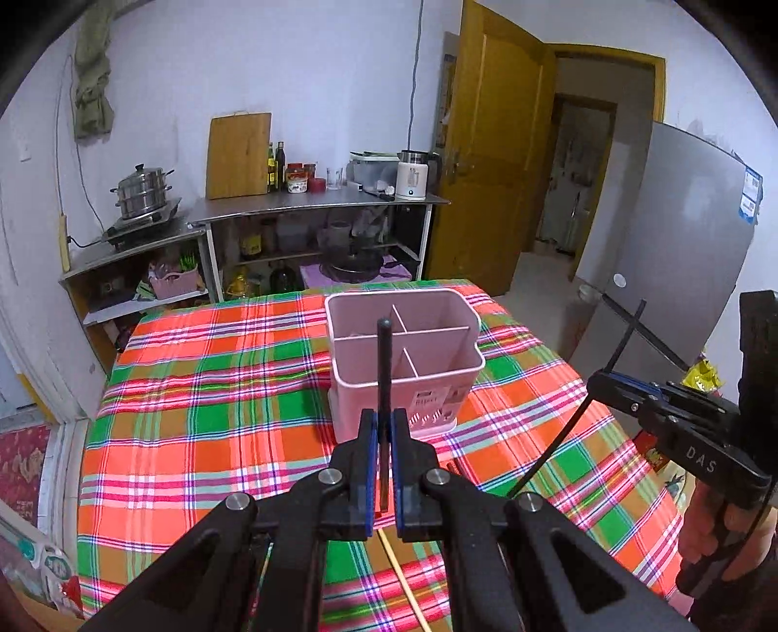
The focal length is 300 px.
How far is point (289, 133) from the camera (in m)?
1.204
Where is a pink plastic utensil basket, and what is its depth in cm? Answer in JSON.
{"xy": [403, 350], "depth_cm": 29.8}
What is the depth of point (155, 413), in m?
0.298
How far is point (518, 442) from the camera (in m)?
0.333
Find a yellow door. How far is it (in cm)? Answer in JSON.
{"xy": [491, 161], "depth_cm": 140.2}
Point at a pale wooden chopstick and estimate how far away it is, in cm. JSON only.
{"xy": [403, 578], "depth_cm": 20.5}
